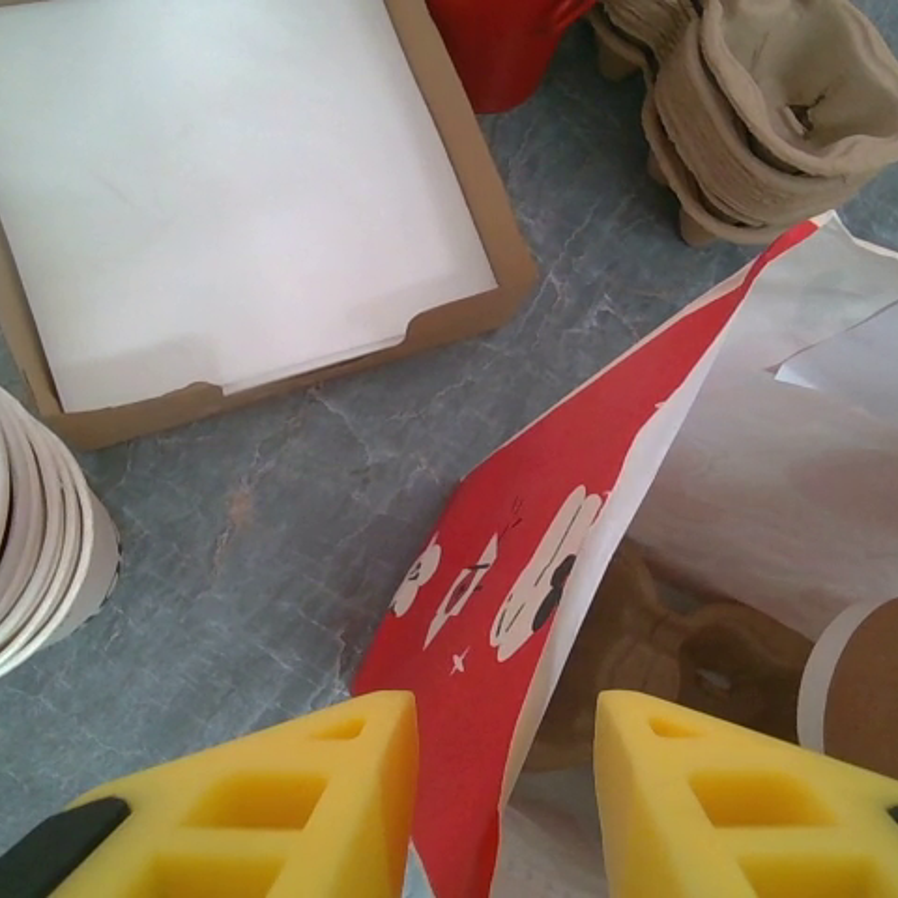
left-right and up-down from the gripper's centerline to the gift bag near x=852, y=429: 8 centimeters right, then 0 centimeters up
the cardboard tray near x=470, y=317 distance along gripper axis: 26 centimeters
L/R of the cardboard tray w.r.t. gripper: left
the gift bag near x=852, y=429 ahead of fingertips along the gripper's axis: 9 centimeters
